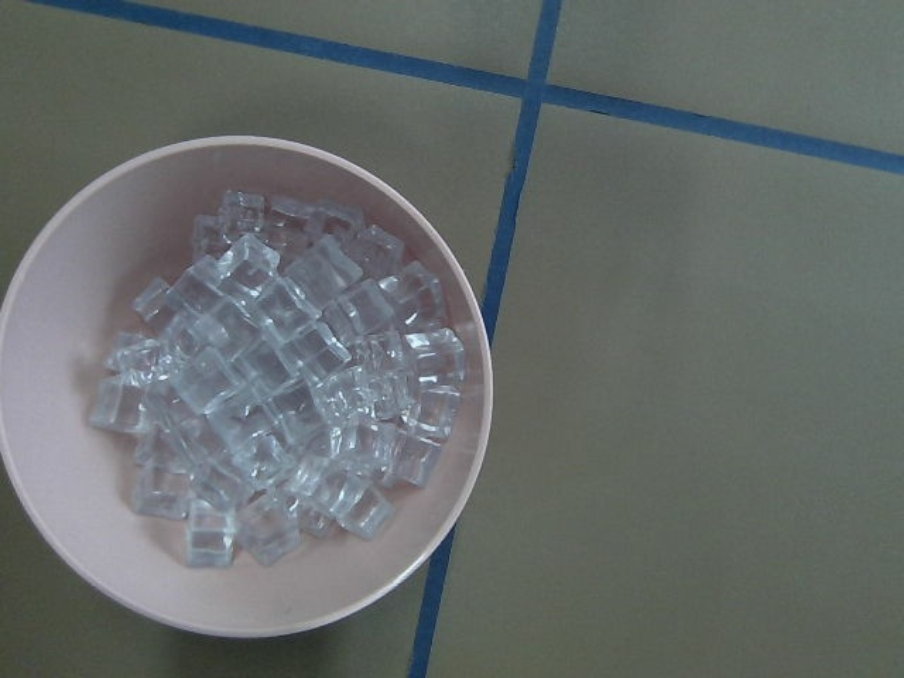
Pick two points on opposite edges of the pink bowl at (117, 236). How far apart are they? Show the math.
Actual size ≈ 20.0 cm
Edges: (245, 137), (245, 636)
Size in the image = 636 − 137 = 499 px
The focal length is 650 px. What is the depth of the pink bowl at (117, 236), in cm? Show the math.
Depth = focal length × actual size / size in the image = 650 × 20.0 / 499 = 26.1 cm
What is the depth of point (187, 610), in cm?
27.1
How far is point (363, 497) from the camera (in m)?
0.311
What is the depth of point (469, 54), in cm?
34.9
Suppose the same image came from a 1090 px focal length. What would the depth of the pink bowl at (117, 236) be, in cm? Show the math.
Depth = focal length × actual size / size in the image = 1090 × 20.0 / 499 = 43.7 cm
